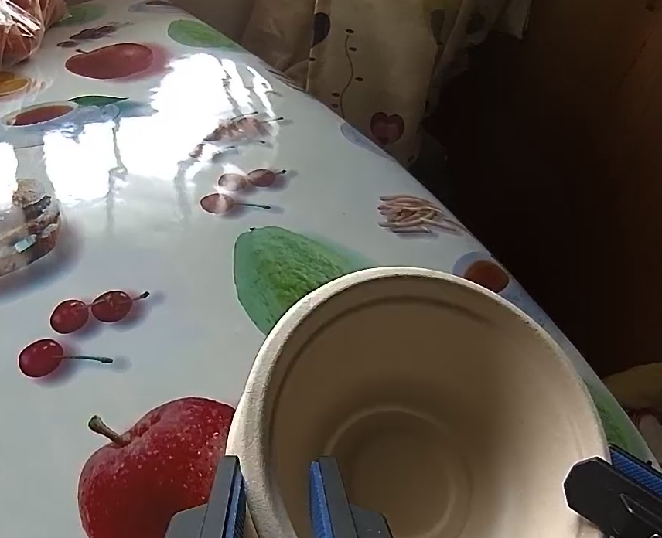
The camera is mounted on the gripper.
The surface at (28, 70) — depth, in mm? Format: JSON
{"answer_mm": 342}
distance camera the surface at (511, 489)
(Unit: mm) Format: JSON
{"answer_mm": 157}
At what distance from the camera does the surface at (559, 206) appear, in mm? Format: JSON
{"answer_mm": 851}
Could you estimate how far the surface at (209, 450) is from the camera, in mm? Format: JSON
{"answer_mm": 171}
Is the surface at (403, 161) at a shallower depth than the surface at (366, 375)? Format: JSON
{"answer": false}
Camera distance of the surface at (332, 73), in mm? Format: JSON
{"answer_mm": 541}
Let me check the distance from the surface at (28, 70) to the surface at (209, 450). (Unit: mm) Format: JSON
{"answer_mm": 382}
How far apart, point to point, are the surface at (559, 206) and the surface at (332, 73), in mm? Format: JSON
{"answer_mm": 546}
